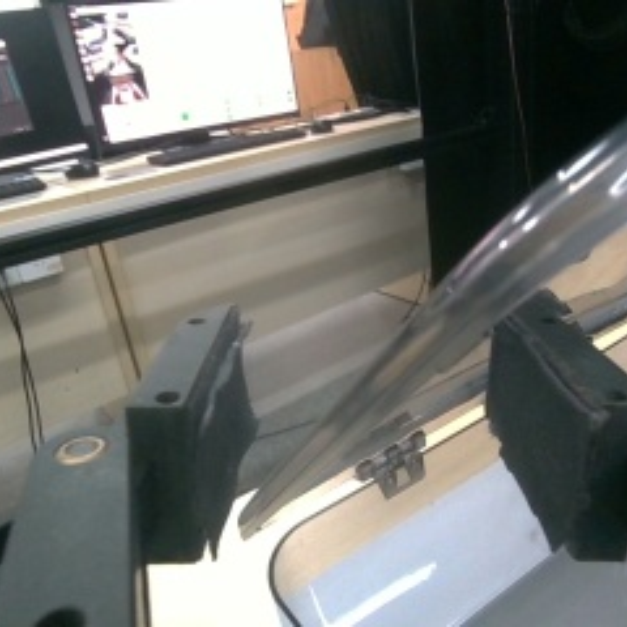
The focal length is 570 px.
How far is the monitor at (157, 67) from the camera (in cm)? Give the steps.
Real size ≈ 58.3 cm
Opposite edges: (84, 79), (288, 48)
Size in the image = sqrt((288 - 84)^2 + (79 - 48)^2) = 206 px
Distance from the camera = focal length * real size / size in the image = 570 * 58.3 / 206 = 161.3 cm
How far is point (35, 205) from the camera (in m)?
1.120
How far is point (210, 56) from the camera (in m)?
1.552
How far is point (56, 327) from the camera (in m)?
1.220
